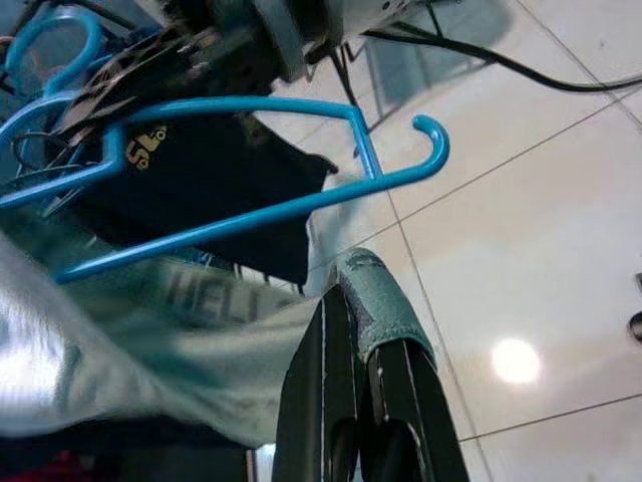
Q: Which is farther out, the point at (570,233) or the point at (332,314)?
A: The point at (570,233)
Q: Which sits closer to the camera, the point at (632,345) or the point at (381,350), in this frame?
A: The point at (381,350)
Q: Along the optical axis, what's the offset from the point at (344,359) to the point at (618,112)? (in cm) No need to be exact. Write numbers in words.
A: Eighty-one centimetres
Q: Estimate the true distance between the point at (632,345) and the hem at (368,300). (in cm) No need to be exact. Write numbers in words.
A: Eighty-six centimetres
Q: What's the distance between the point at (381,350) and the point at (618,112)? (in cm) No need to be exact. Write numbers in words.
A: One hundred eight centimetres
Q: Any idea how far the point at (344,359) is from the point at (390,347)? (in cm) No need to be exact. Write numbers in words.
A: One centimetre
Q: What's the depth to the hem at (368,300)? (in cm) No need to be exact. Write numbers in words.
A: Eight centimetres
